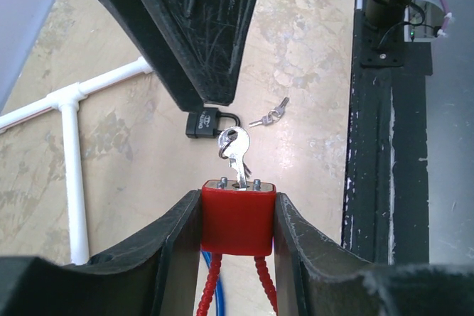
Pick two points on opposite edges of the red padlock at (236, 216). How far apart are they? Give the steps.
Real size: about 2.9 cm
Opposite edges: (235, 254), (238, 189)
Size in pixels = sqrt((238 - 235)^2 + (254 - 189)^2) = 65 px
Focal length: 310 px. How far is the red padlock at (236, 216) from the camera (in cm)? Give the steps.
Distance = focal length * real size / size in pixels = 310 * 2.9 / 65 = 13.8 cm
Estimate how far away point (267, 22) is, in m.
0.595
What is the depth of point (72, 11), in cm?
71.5
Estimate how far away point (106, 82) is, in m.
0.586
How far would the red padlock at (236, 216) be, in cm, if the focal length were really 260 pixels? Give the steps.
Distance = focal length * real size / size in pixels = 260 * 2.9 / 65 = 11.6 cm
